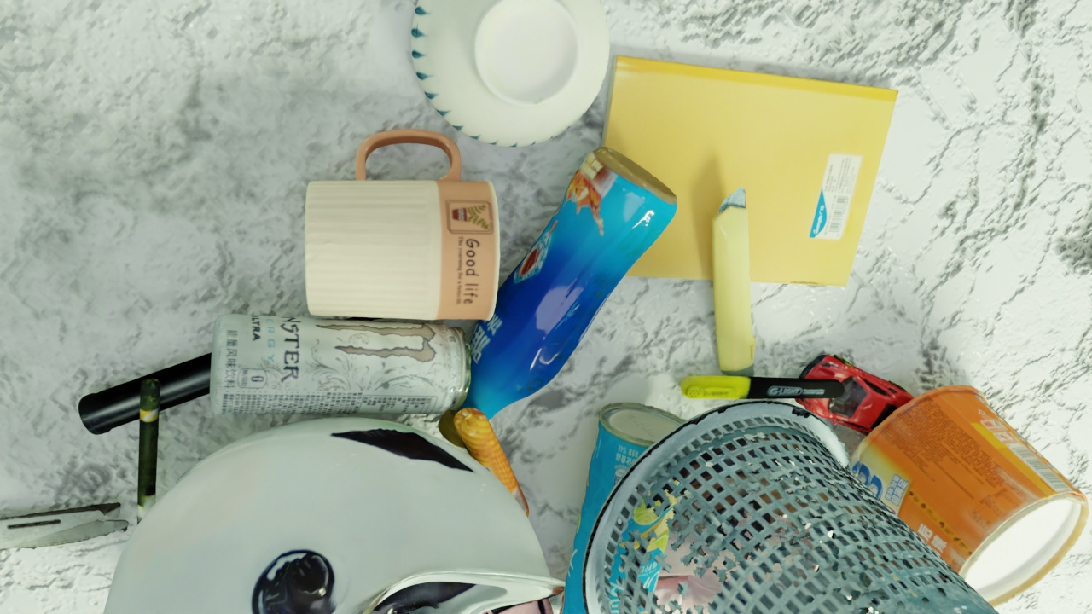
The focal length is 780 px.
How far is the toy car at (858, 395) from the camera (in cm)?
61.6
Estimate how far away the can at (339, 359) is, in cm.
47.4
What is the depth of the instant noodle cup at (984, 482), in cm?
60.6
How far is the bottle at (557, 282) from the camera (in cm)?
50.4
